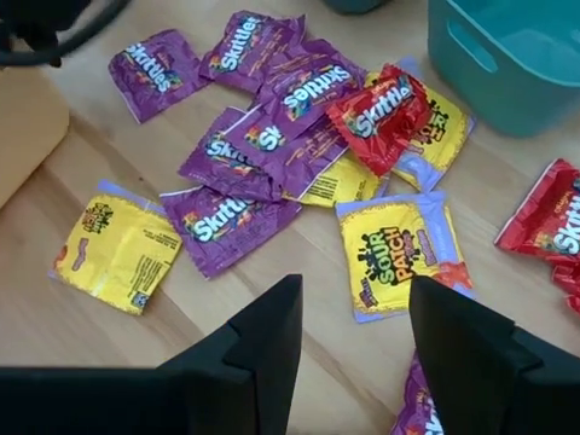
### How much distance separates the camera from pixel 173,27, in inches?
Approximately 15 inches

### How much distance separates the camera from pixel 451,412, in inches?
Approximately 3 inches

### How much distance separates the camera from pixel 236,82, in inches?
Approximately 13 inches

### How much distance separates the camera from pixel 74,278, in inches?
Approximately 11 inches

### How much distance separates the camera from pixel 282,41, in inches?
Approximately 13 inches

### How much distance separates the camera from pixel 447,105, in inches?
Approximately 11 inches

